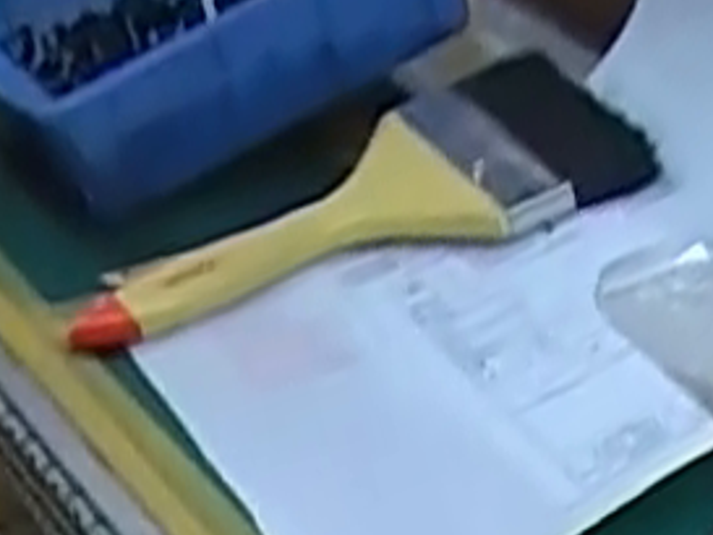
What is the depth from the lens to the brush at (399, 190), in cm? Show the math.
Edges: (64, 331), (656, 163)
Actual size across the view ≈ 22.6 cm
Size in pixels = √((656 − 64)² + (331 − 163)²) = 615 px
Focal length ≈ 1710 px
Depth = focal length × actual size ÷ size in pixels = 1710 × 22.6 ÷ 615 = 62.8 cm
